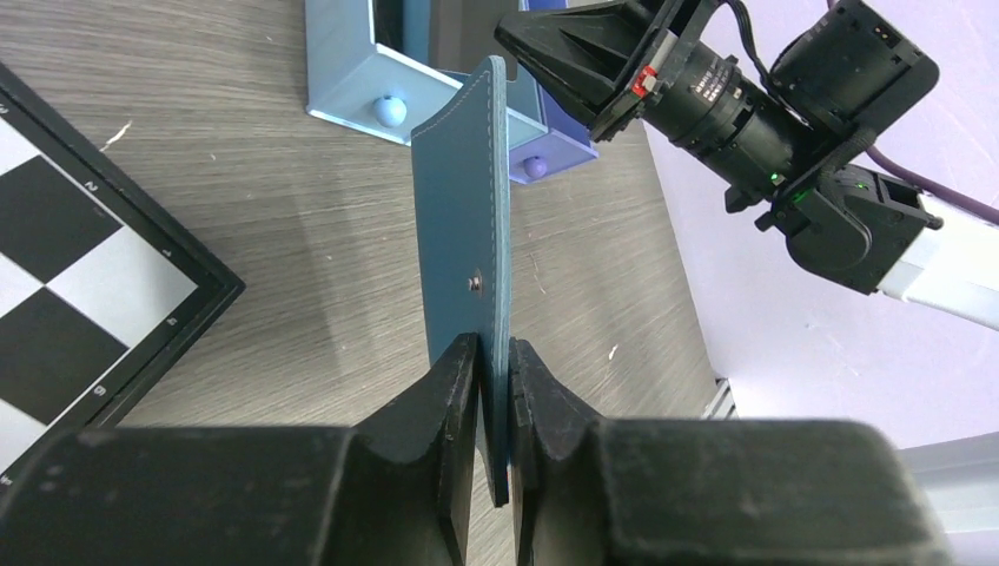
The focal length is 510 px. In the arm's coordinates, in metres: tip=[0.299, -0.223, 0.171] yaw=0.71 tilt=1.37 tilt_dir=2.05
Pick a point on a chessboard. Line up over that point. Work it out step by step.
Chessboard: at (116, 289)
Where the gripper would land: (250, 403)
Offset right in the image: about -0.068 m
Offset up in the image: about 0.032 m
Image right, in the arm's axes = (cos(yaw), sin(yaw)) = (cos(0.71), sin(0.71)) = (0.758, 0.652)
Image up, in the arm's axes = (-sin(yaw), cos(yaw)) = (-0.652, 0.758)
Move = offset right * image right + offset up * image up = -0.068 * (0.758, 0.652) + 0.032 * (-0.652, 0.758) = (-0.072, -0.020) m
Goal = tip + move = (0.299, -0.223) + (-0.072, -0.020) = (0.227, -0.243) m
Length of the move = sqrt((-0.072)^2 + (-0.020)^2) = 0.075 m
Lined up already (within 0.02 m)? 0.075 >= 0.02, so no
